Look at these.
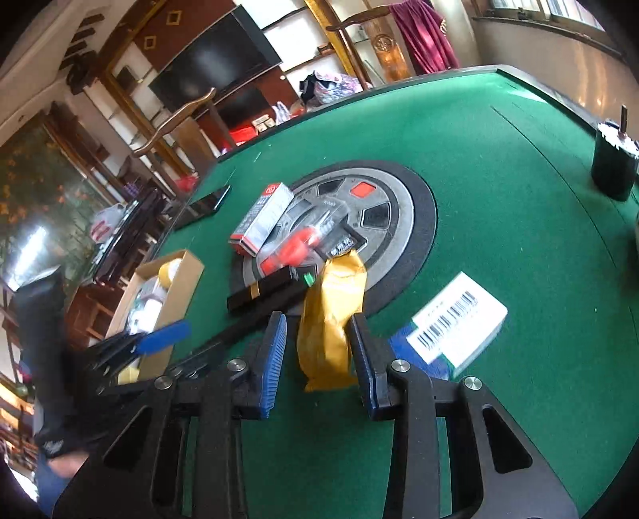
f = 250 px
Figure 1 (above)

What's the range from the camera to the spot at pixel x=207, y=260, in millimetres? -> 326 mm
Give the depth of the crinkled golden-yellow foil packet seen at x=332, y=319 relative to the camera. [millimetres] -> 117 mm
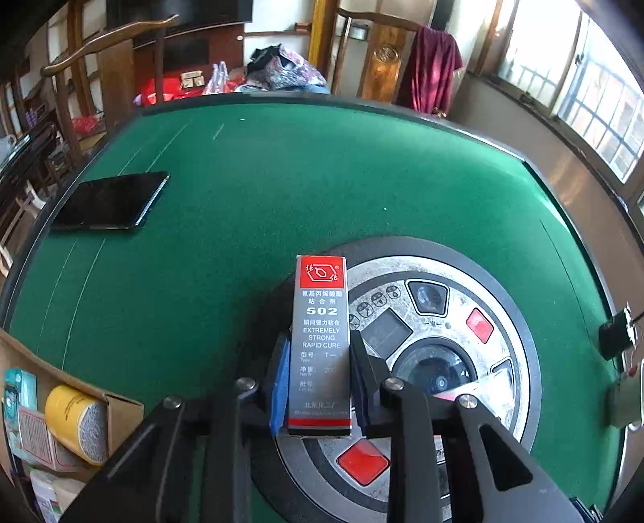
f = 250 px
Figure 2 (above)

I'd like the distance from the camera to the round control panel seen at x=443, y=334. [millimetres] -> 146 mm
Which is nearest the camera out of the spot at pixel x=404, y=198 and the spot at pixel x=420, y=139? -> The spot at pixel x=404, y=198
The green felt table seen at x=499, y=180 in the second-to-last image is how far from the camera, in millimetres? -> 172 mm
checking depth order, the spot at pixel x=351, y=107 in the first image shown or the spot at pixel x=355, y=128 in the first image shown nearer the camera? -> The spot at pixel x=355, y=128 in the first image shown
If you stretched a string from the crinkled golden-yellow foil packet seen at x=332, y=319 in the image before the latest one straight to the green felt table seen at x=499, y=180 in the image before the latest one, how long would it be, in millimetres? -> 200 mm
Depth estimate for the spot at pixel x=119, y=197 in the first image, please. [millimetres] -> 2490 mm
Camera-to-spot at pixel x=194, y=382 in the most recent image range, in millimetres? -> 116 mm
